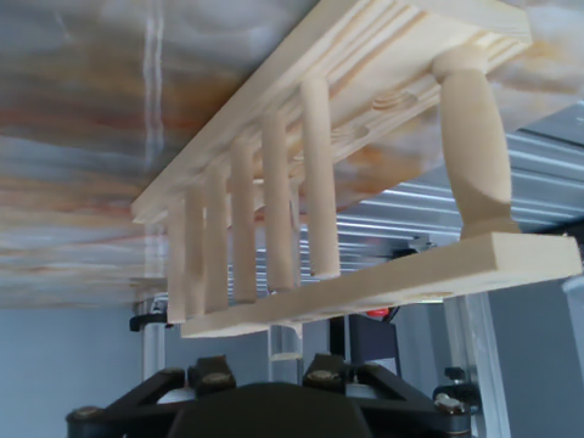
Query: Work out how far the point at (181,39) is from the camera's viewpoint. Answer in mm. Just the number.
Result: 175
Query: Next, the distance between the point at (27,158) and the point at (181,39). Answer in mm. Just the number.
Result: 125
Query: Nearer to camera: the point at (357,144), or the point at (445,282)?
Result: point at (445,282)
